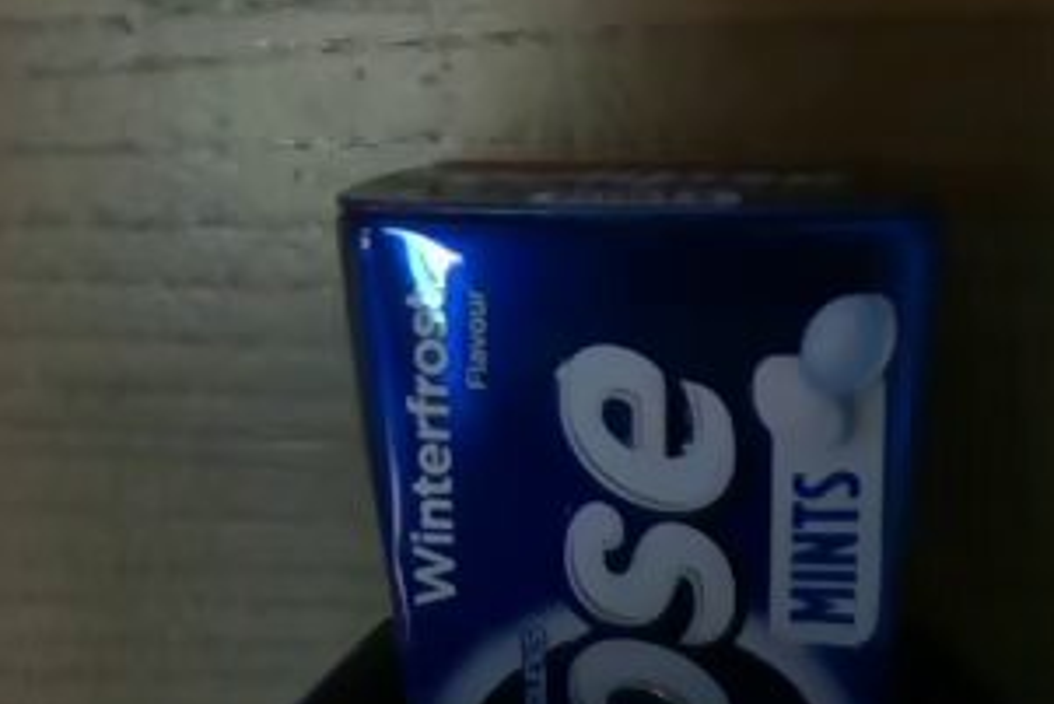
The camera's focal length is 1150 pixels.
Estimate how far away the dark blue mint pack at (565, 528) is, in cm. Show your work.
Real size ≈ 3.2 cm
Edge pixels: (383, 528), (901, 528)
Size in pixels = 901 - 383 = 518 px
Distance = focal length · real size / size in pixels = 1150 · 3.2 / 518 = 7.1 cm
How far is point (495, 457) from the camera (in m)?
0.069
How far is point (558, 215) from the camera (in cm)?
6.9
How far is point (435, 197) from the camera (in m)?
0.072
